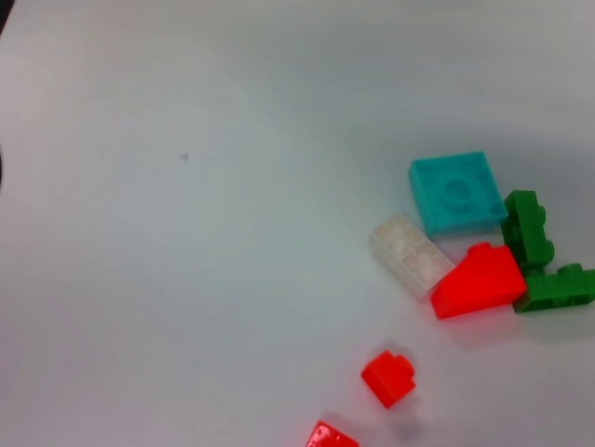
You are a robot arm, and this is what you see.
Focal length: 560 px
Tell me the width of the blue block at (456, 188) in the real world.
[a] 0.7 inches
[b] 1.3 inches
[c] 0.2 inches
[d] 0.3 inches
Answer: b
What depth would a depth sensor at the camera report for the blue block at (456, 188)?
[a] 9.1 inches
[b] 4.8 inches
Answer: a
